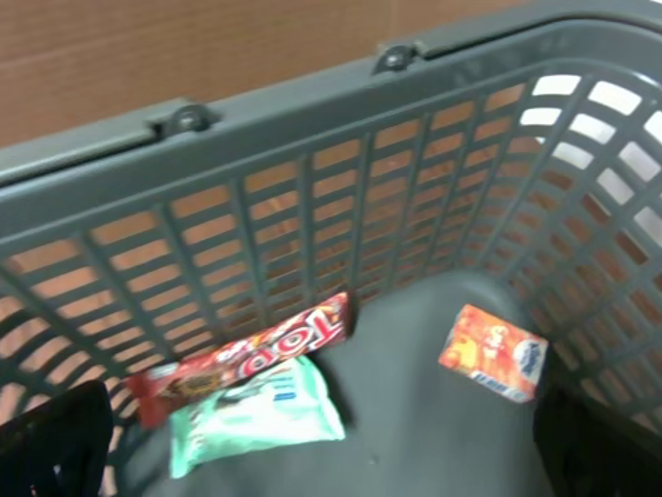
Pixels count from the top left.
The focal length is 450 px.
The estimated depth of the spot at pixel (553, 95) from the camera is 0.266 m.
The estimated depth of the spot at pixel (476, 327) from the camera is 0.374 m.
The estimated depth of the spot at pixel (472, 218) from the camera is 0.353 m.
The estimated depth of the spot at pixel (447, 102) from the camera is 0.236 m.
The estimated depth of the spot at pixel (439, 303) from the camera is 0.408 m.
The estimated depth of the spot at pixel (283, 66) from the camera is 0.412 m.
